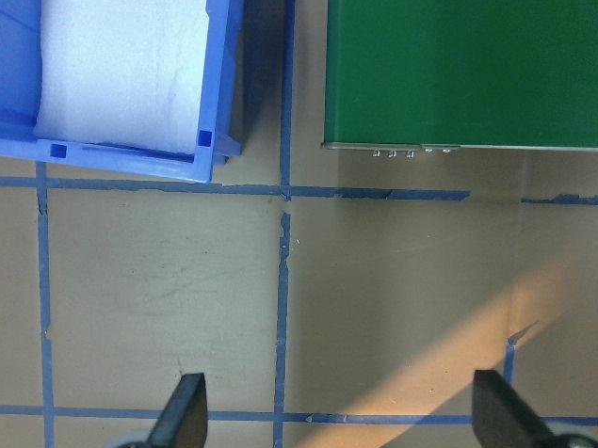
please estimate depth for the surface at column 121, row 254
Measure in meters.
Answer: 0.443 meters
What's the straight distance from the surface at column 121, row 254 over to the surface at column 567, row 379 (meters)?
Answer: 0.485 meters
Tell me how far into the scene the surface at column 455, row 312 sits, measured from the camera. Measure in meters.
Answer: 0.452 meters
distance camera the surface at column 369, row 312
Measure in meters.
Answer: 0.451 meters
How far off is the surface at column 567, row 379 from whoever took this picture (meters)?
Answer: 0.462 meters
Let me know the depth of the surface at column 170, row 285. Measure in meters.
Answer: 0.447 meters
